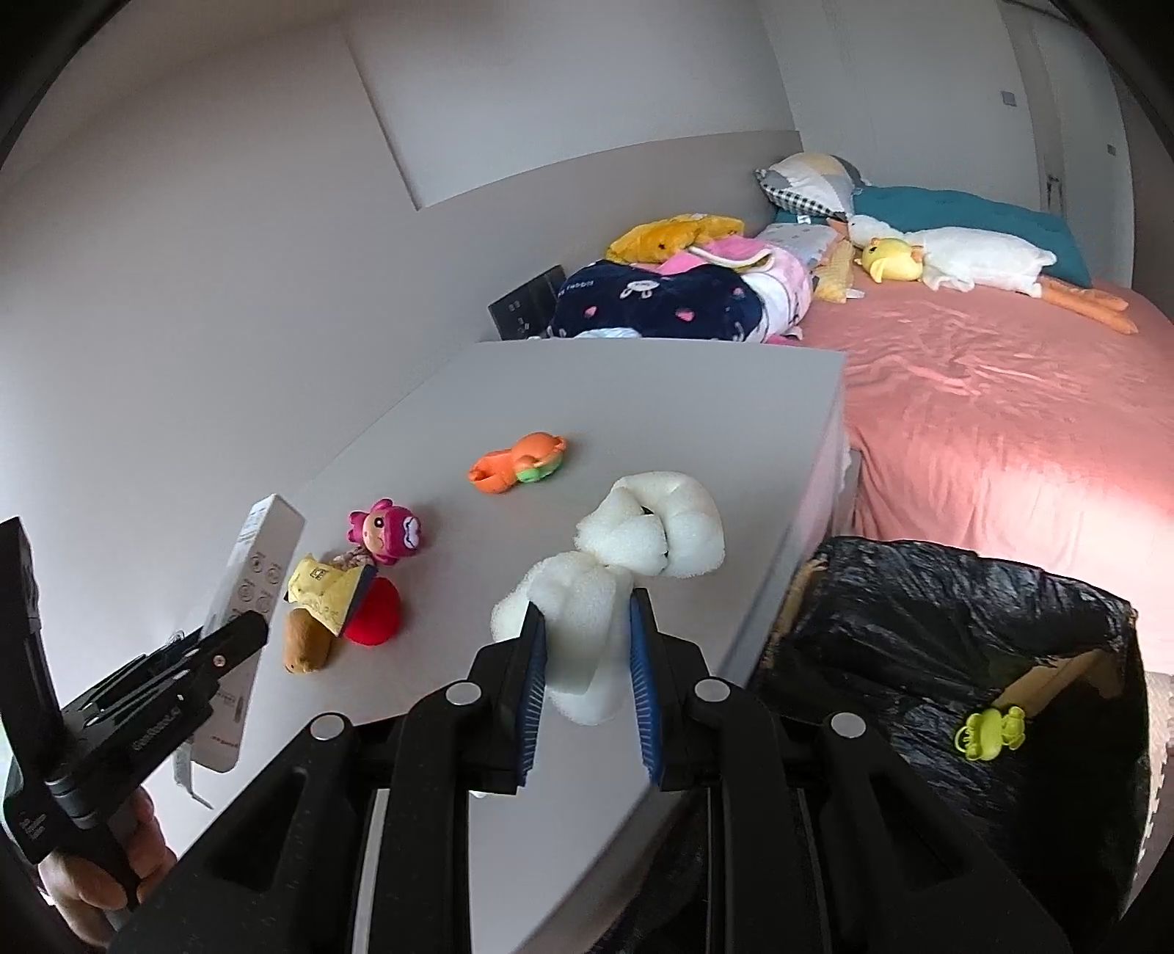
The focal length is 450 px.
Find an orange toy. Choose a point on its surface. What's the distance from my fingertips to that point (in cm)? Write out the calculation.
Where the fingertips would meet: pixel (596, 619), depth ≈ 12.9 cm
Orange toy: pixel (518, 463), depth ≈ 30.0 cm
Forward = object depth - fingertip depth = 30.0 - 12.9 = 17.1 cm
Right of the fingertips ≈ -5.1 cm
Down from the fingertips ≈ -5.8 cm
Straight-line distance = √(forward² + right² + down²) = √(17.1² + (-5.1)² + (-5.8)²) = 18.8 cm
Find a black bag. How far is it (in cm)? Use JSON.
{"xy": [918, 624], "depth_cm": 28.4}
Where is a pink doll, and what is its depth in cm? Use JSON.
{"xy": [386, 533], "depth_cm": 28.0}
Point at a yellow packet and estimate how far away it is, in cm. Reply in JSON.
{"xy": [323, 588], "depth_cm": 24.6}
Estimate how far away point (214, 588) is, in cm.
37.2
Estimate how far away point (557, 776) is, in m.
0.167
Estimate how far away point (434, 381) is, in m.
0.551
